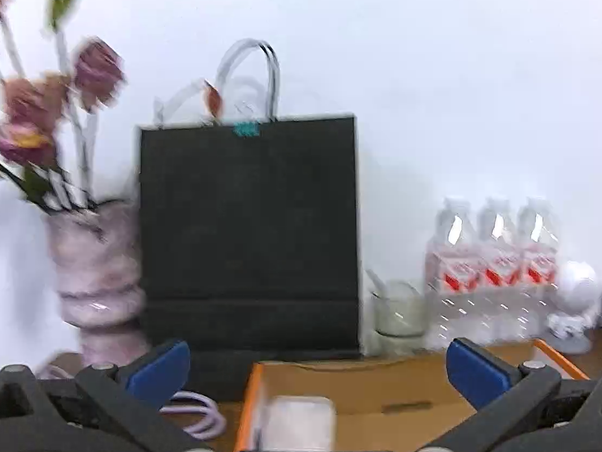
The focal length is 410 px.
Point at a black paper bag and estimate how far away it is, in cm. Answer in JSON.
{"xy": [250, 210], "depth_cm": 43.3}
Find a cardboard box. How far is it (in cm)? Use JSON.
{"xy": [394, 405], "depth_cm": 42.3}
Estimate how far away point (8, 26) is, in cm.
46.2
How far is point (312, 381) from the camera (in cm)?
41.3
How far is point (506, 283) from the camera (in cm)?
50.5
